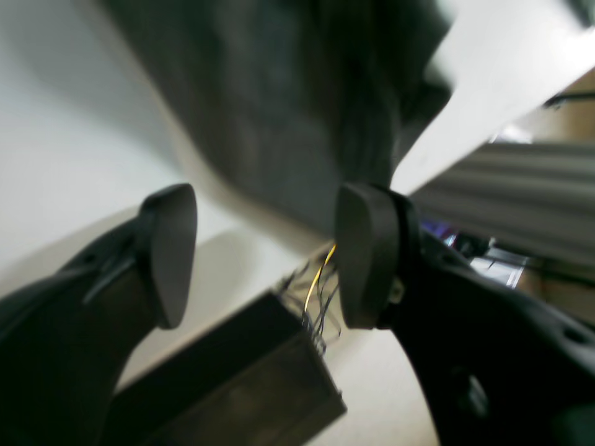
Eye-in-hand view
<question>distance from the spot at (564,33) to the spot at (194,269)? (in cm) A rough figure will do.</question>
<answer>approximately 22 cm</answer>
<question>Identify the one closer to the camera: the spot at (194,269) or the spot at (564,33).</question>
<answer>the spot at (194,269)</answer>
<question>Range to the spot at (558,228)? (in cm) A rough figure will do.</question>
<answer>approximately 22 cm</answer>
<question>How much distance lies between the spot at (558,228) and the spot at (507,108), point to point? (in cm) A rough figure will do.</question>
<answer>approximately 9 cm</answer>
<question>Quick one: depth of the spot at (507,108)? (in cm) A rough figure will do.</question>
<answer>approximately 18 cm</answer>
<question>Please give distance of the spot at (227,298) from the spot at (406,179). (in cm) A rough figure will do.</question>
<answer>approximately 10 cm</answer>
